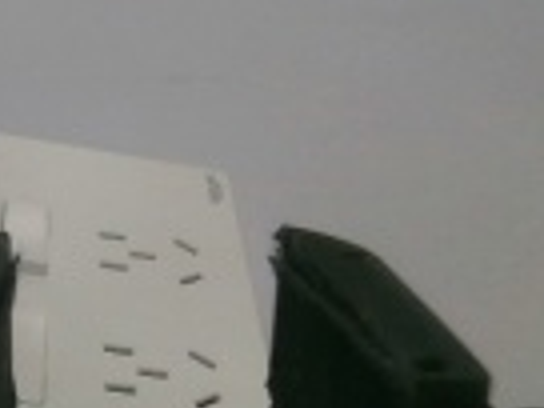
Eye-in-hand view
1. Distance of the strip at <138, 314> from the lens? (in cm)
23.9
2. The point at <434, 22> is how far from the camera? (in cm)
52.8
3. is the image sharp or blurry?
it's pretty blurry and a bit dim.
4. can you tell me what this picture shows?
a white panel with groups of dark slots, like a power strip, sits on a plain grey surface with dark gripper fingers at the edges of the view.
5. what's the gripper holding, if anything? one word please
nothing
